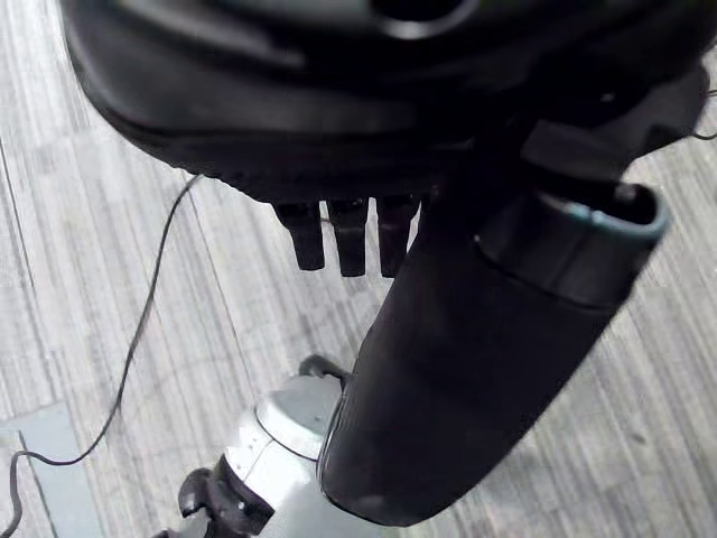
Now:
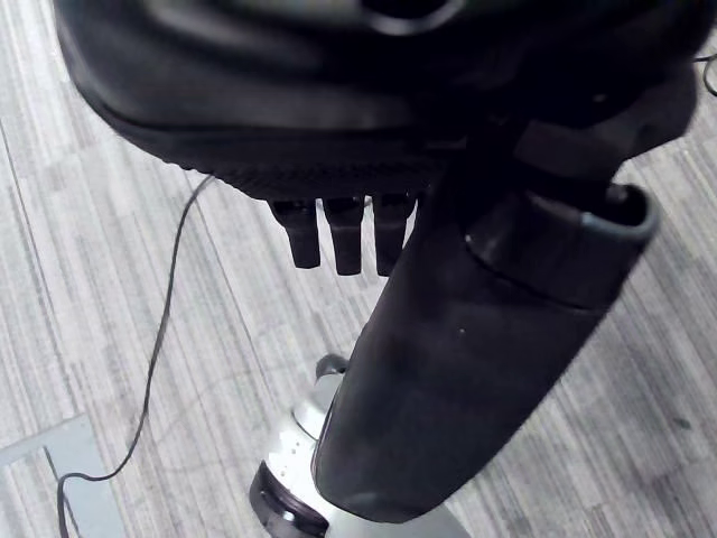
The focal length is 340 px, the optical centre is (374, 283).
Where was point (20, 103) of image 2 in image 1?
[13, 80]
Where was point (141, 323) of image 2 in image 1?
[126, 313]
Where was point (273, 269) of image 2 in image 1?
[264, 269]
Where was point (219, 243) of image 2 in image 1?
[210, 239]
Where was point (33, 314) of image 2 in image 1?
[14, 297]
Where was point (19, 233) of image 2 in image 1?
[4, 214]
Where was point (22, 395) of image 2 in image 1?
out of view
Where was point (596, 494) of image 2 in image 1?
[554, 499]
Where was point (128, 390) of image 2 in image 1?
[108, 379]
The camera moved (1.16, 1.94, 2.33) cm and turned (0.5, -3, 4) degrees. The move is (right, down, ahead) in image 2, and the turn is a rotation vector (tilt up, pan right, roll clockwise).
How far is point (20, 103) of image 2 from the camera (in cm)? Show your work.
Same point in image 1: (13, 80)
Lens distortion: too large to triangulate
Depth by eye: about 73.1 cm
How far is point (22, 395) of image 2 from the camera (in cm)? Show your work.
Same point in image 1: out of view, so can't triangulate
Depth by eye: about 65.2 cm
